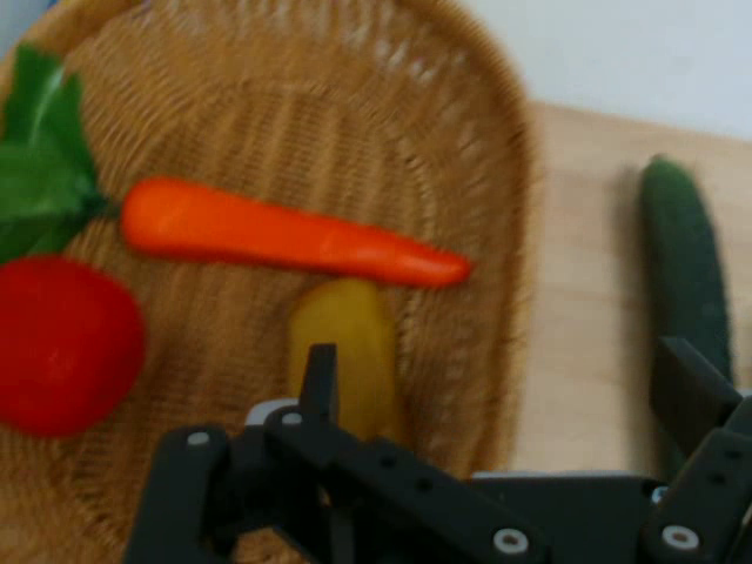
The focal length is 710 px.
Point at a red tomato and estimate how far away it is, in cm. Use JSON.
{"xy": [64, 341], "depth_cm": 29.6}
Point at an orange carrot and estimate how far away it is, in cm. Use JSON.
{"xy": [283, 236], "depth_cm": 35.7}
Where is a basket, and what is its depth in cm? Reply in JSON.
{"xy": [354, 105], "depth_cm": 41.5}
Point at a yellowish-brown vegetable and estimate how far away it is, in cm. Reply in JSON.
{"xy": [354, 353], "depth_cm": 31.0}
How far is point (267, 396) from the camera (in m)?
0.35
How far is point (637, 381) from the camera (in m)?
0.37
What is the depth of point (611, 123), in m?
0.42
